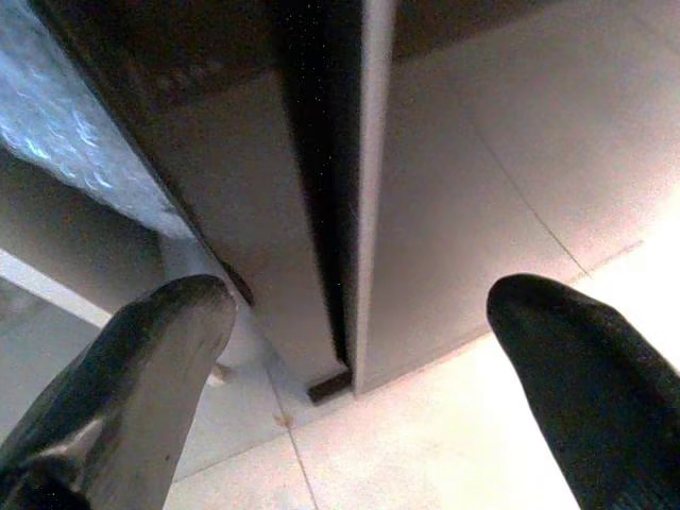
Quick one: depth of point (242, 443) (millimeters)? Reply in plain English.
Estimated at 683 millimeters.
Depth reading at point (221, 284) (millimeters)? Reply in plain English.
Depth: 100 millimeters.
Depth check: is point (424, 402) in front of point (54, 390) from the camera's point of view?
no
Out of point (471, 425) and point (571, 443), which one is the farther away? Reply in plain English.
Point (471, 425), I'd say.
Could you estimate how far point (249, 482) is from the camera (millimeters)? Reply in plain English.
658 millimeters, roughly.
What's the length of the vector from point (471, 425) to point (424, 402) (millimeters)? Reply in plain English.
It's about 79 millimeters.
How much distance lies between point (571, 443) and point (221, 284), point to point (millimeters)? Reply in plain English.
Looks like 77 millimeters.
